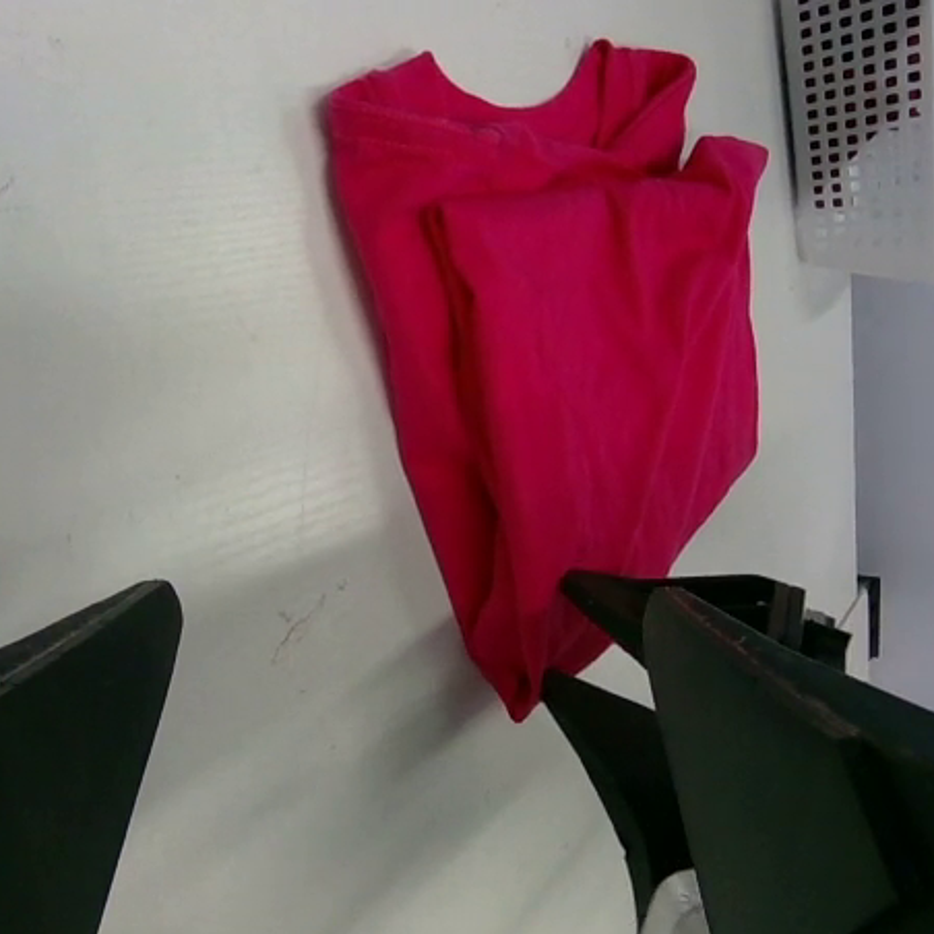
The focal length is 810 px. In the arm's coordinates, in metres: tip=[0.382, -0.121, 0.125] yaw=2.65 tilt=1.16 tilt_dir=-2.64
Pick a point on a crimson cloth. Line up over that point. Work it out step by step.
Crimson cloth: at (556, 267)
Going straight down, the gripper lands at: (122, 572)
Error right in the image ≈ 0.150 m
Error up in the image ≈ 0.107 m
Image right, in the arm's axes = (cos(yaw), sin(yaw)) = (cos(2.65), sin(2.65)) = (-0.882, 0.472)
Image up, in the arm's axes = (-sin(yaw), cos(yaw)) = (-0.472, -0.882)
Move = error right × image right + error up × image up = 0.150 × (-0.882, 0.472) + 0.107 × (-0.472, -0.882) = (-0.183, -0.024) m
New position = tip + move = (0.382, -0.121) + (-0.183, -0.024) = (0.199, -0.145) m
Distance to move = √((-0.183)² + (-0.024)²) = 0.185 m
Lined up to begin with (within 0.02 m)? 0.185 ≥ 0.02, so no
